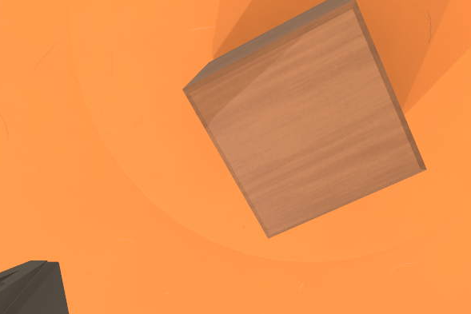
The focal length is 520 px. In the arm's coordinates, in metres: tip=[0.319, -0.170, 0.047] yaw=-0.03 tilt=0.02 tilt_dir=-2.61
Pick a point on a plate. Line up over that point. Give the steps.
Plate: pixel (189, 232)
Spot straight below the gripper: (288, 211)
Gap right in the image: about -0.034 m
Gap up in the image: about -0.028 m
Image right, in the arm's axes = (cos(yaw), sin(yaw)) = (cos(-0.03), sin(-0.03)) = (1.000, -0.030)
Image up, in the arm's axes = (-sin(yaw), cos(yaw)) = (0.030, 1.000)
Move = gap right * image right + gap up * image up = -0.034 * (1.000, -0.030) + (-0.028) * (0.030, 1.000) = (-0.035, -0.027) m
Target = tip + move = (0.319, -0.170) + (-0.035, -0.027) = (0.284, -0.197) m
Length of the move = sqrt((-0.035)^2 + (-0.027)^2) = 0.044 m
Lined up already (within 0.02 m)? 0.044 >= 0.02, so no
